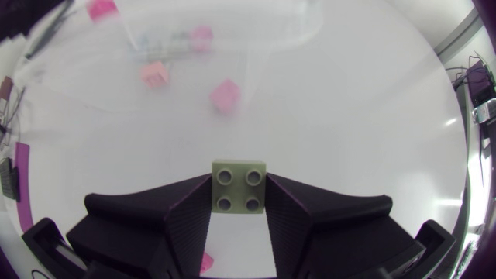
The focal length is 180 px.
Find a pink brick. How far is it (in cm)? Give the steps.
Pixel: (225, 96)
Edge pixels: (216, 107), (237, 86)
Size in the image = √((237 - 216)² + (107 - 86)²) = 30 px
Physical size ≈ 3.2 cm
Distance = focal length · physical size / size in the image = 180 · 3.2 / 30 = 19.2 cm
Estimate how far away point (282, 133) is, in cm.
21.1
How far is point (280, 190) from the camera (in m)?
0.067
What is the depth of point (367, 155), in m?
0.203
